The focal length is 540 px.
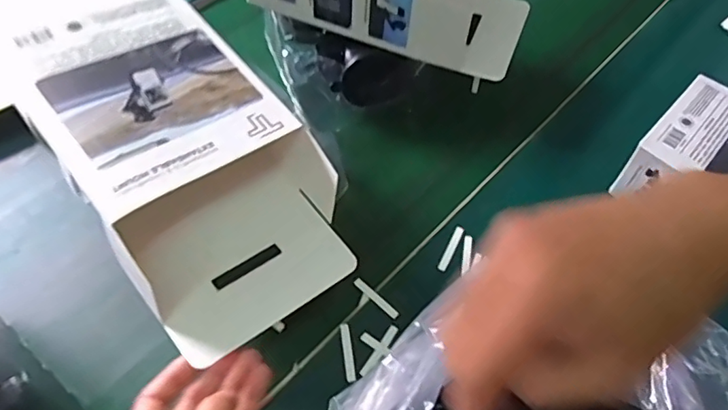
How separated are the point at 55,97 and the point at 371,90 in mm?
270

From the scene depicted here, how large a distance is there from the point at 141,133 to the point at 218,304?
0.121m

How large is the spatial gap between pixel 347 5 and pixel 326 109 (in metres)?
0.099

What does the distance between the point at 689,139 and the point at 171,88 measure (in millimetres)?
410

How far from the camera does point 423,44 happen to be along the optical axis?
51.0 cm

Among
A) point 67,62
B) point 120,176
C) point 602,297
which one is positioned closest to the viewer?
point 602,297

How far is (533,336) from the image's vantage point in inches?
6.73

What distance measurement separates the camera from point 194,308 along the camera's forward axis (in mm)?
383

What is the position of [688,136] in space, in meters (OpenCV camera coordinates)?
(0.282, -0.061, 0.436)

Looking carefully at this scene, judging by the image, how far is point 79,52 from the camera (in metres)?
0.407

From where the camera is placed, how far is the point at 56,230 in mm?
519

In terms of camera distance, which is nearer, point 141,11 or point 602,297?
point 602,297

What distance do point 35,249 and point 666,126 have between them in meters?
0.552

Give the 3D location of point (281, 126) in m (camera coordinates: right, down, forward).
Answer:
(-0.054, -0.053, 0.387)

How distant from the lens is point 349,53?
54.3 cm

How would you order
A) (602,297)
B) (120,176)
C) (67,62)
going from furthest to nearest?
(67,62) → (120,176) → (602,297)

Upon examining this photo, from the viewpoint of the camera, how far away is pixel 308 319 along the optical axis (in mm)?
438

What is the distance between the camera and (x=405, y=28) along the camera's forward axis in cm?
50.7

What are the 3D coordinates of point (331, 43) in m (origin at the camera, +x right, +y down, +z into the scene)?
(-0.028, -0.156, 0.551)

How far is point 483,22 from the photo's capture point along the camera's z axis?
554 millimetres

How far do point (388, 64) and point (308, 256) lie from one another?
9.34 inches

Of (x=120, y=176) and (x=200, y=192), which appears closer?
(x=120, y=176)

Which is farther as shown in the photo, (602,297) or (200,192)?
(200,192)
